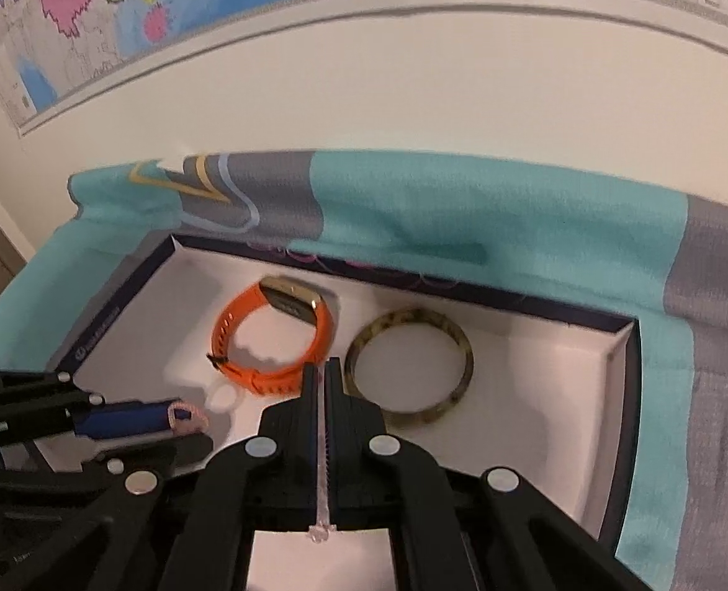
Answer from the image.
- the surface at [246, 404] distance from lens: 18.4 cm
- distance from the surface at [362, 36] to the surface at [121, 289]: 23.0 cm
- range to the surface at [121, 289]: 22.5 cm
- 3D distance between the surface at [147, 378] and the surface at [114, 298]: 6.5 cm
